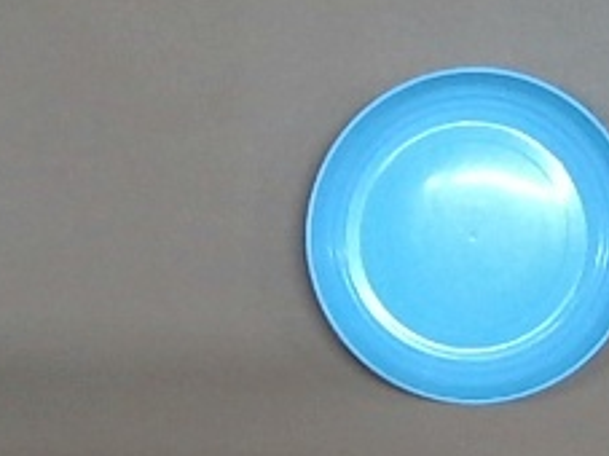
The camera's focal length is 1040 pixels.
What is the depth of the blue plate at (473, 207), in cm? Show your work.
Real span: about 19.4 cm
Edges: (474, 71), (474, 401)
Span in pixels = 401 - 71 = 330 px
Distance = focal length * real span / span in pixels = 1040 * 19.4 / 330 = 61.1 cm
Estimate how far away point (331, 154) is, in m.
0.60
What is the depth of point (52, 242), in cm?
63.1
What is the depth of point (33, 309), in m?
0.63
